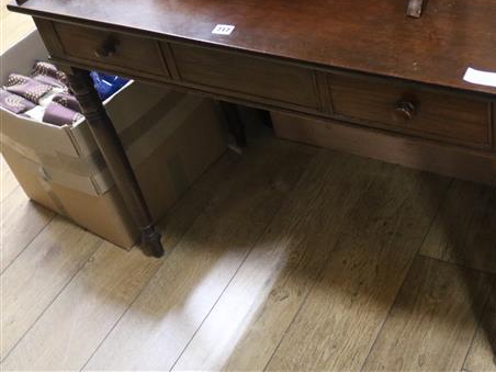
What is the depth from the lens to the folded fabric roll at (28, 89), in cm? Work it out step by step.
Opposite edges: (9, 77), (48, 94)
Actual size parallel to the image plane ≈ 10.5 cm
Apparent size = √((48 - 9)² + (94 - 77)²) = 43 px
Focal length ≈ 780 px
Distance = focal length × actual size / apparent size = 780 × 10.5 / 43 = 190.5 cm
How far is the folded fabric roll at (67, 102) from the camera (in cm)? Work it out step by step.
Opposite edges: (53, 97), (81, 113)
Actual size parallel to the image plane ≈ 7.6 cm
Apparent size = √((81 - 53)² + (113 - 97)²) = 32 px
Distance = focal length × actual size / apparent size = 780 × 7.6 / 32 = 185.2 cm
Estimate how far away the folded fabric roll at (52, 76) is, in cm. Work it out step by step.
Opposite edges: (33, 67), (69, 84)
Actual size parallel to the image plane ≈ 10.3 cm
Apparent size = √((69 - 33)² + (84 - 67)²) = 40 px
Distance = focal length × actual size / apparent size = 780 × 10.3 / 40 = 200.9 cm
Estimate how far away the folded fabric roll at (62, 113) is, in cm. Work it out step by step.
Opposite edges: (45, 106), (78, 120)
Actual size parallel to the image plane ≈ 8.0 cm
Apparent size = √((78 - 45)² + (120 - 106)²) = 36 px
Distance = focal length × actual size / apparent size = 780 × 8.0 / 36 = 173.3 cm
